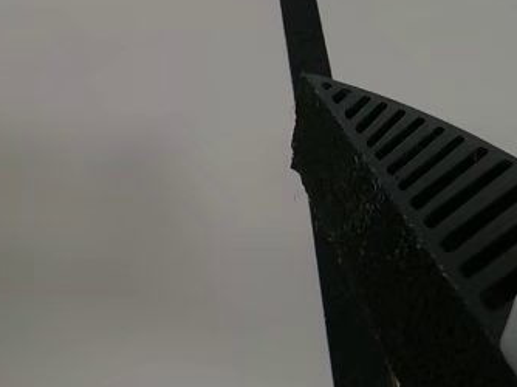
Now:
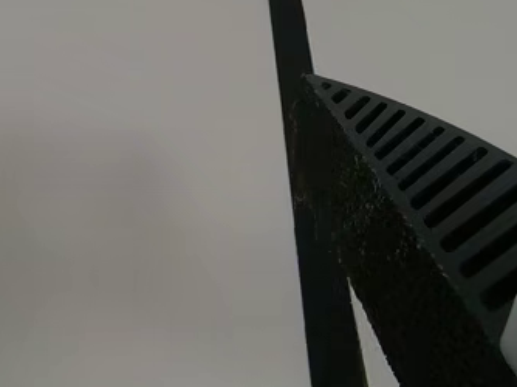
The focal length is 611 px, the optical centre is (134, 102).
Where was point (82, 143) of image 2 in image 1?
[87, 98]
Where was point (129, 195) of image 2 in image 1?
[135, 148]
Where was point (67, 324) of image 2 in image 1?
[76, 275]
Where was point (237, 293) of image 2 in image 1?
[248, 241]
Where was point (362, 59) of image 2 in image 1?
[370, 10]
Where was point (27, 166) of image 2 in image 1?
[31, 122]
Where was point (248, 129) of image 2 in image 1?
[255, 81]
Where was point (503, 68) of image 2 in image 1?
[515, 16]
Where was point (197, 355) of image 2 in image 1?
[208, 303]
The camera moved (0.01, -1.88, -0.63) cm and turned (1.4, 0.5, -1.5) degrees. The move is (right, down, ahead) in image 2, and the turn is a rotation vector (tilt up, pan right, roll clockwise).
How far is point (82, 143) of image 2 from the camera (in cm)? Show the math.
In image 1: (87, 98)
Lens distortion: small
Without the rotation = (87, 98) rotated by (-1.4, -0.5, 1.5) degrees = (82, 112)
Disparity in y = 112 − 143 = -31 px
Pixels from centre = 112 − 102 = 10 px
Depth = (focal length × move down − pixels from centre × move ahead) / disparity = (611 × (-1.88) − 10 × (-0.63)) / (-31) = (-1148.68 − (-6.3)) / (-31) = -1142.38 / (-31) = 36.9 cm
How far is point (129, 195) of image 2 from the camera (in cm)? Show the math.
In image 1: (135, 148)
Lens distortion: small
Without the rotation = (135, 148) rotated by (-1.4, -0.5, 1.5) degrees = (128, 163)
Disparity in y = 163 − 195 = -32 px
Pixels from centre = 163 − 102 = 61 px
Depth = (focal length × move down − pixels from centre × move ahead) / disparity = (611 × (-1.88) − 61 × (-0.63)) / (-32) = (-1148.68 − (-38.43)) / (-32) = -1110.25 / (-32) = 34.7 cm
